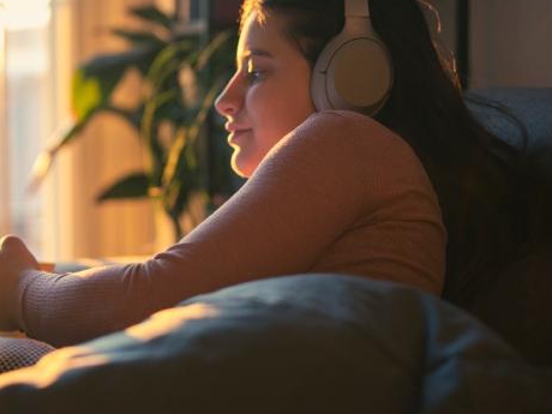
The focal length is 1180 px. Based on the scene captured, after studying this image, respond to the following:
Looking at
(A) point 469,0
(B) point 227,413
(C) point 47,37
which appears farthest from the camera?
(C) point 47,37

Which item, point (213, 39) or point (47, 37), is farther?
point (47, 37)

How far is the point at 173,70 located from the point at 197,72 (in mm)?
97

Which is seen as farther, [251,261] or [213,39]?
[213,39]

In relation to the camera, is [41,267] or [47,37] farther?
[47,37]

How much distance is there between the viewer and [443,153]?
1.25 m

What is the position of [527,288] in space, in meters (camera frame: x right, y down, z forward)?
(0.23, 0.08, 1.13)

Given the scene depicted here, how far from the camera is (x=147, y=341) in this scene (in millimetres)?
672

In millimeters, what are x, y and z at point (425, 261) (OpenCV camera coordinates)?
(142, 51, 1148)

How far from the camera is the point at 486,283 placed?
1.21m

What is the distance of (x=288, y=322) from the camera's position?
67 centimetres

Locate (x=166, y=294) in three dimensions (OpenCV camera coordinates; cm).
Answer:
(-10, 8, 107)

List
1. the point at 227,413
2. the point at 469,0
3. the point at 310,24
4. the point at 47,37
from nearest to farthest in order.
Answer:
the point at 227,413 < the point at 310,24 < the point at 469,0 < the point at 47,37

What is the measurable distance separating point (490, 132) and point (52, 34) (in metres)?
2.16

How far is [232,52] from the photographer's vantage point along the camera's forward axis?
2336mm

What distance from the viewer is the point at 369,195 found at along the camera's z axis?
112 cm

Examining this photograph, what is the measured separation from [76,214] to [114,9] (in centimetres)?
58

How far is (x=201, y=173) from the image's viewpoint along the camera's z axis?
97.9 inches

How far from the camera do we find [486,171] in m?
1.21

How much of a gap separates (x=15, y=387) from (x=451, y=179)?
0.68 meters

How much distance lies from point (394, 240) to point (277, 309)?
451mm

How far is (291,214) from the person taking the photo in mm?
1083

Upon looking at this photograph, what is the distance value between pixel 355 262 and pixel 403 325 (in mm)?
416
